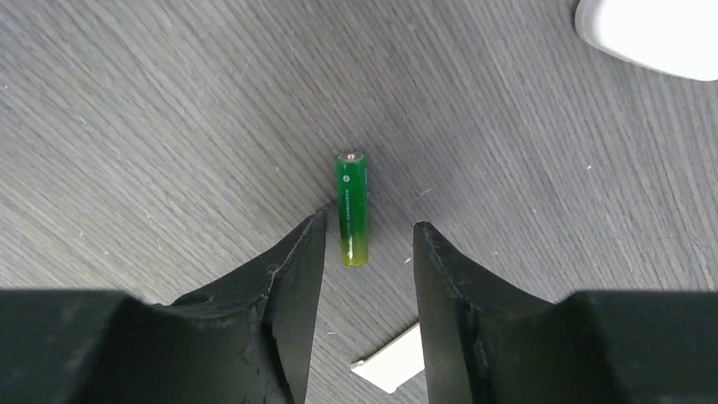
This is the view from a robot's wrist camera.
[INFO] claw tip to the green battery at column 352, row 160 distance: 2.8 cm.
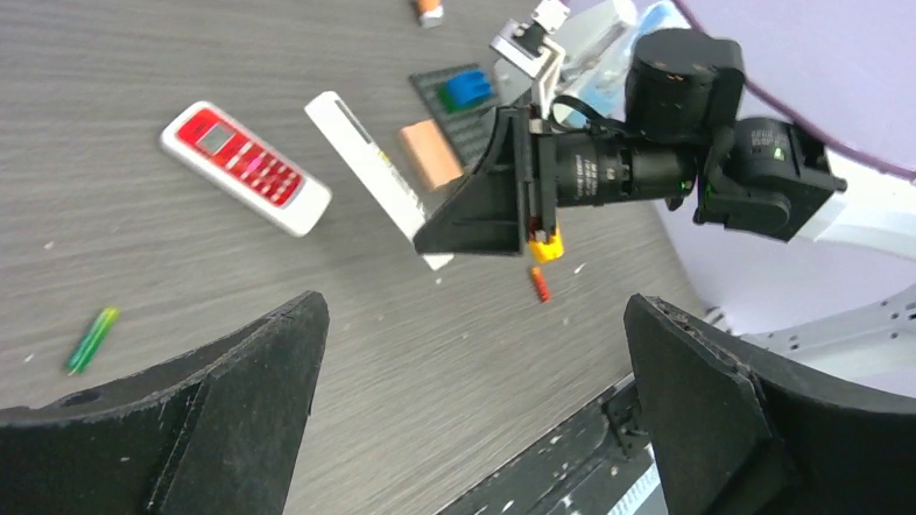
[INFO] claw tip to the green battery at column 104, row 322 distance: 30.7 cm.
